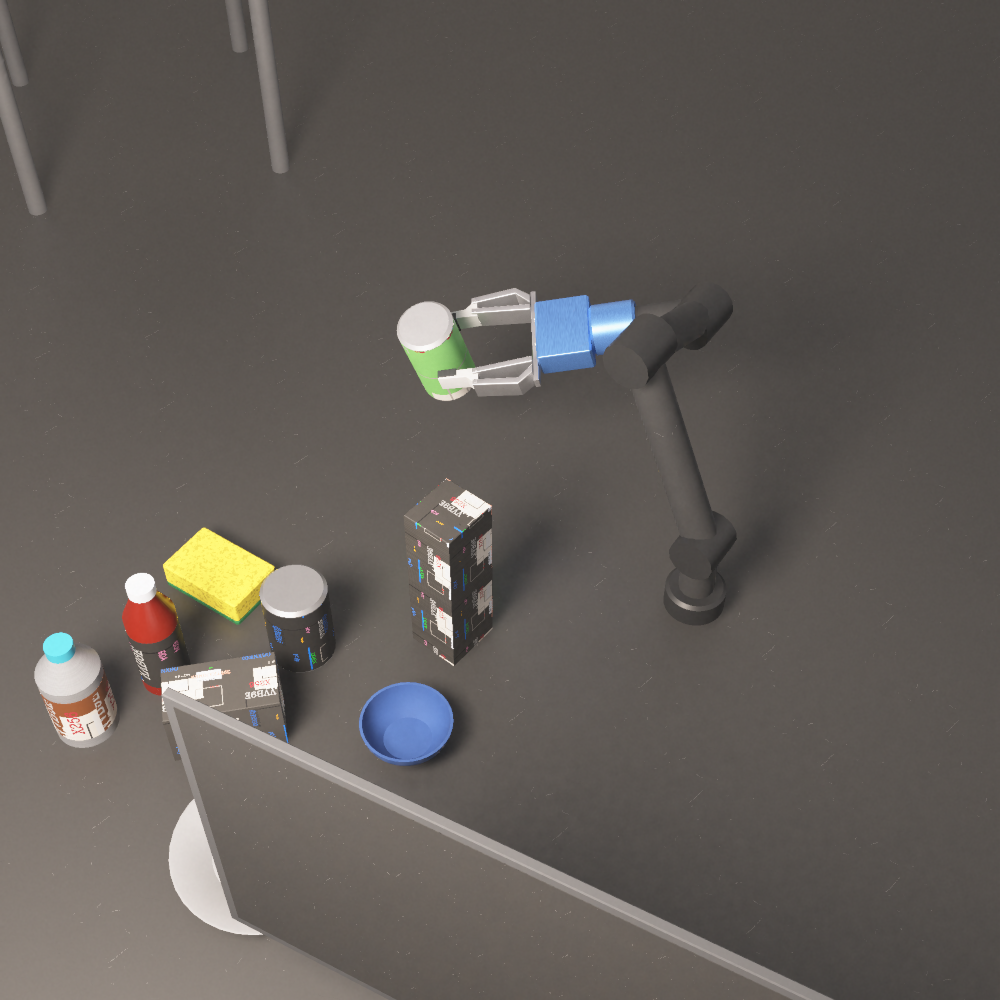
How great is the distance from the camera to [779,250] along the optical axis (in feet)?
6.890

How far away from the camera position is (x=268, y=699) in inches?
57.89

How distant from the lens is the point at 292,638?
60.41 inches

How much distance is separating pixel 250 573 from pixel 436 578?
0.869 feet

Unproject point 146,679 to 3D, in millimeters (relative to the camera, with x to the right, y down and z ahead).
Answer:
(-391, 198, 1550)

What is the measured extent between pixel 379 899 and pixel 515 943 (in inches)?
4.77

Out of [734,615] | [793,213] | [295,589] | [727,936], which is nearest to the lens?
[727,936]

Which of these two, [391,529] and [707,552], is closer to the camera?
[707,552]

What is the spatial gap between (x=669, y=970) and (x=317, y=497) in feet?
3.199

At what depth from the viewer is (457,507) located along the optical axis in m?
1.466

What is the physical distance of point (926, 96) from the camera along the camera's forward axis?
2.381 meters

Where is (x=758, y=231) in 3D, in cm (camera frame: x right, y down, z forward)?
(39.3, -40.8, 213.1)

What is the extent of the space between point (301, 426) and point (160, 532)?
24.2 cm

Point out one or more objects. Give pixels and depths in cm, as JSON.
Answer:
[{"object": "bottle", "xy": [76, 692], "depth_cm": 145.0}]

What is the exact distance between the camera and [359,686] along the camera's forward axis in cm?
157.5

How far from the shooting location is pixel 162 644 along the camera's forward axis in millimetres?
1501

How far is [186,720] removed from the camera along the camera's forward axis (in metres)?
1.000

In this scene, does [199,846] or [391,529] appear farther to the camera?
[391,529]
